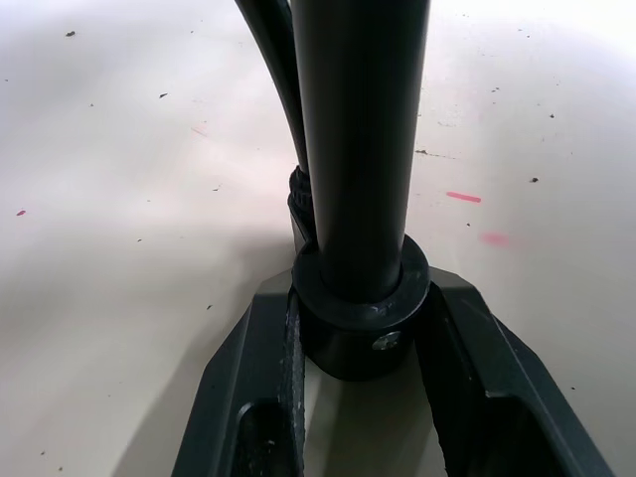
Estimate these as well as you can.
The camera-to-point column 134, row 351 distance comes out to 0.094 metres.
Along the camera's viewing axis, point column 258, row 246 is 0.112 metres out.
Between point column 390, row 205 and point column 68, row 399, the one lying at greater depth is point column 68, row 399.
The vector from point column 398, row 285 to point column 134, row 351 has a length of 0.065 metres.
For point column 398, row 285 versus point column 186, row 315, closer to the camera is point column 398, row 285.
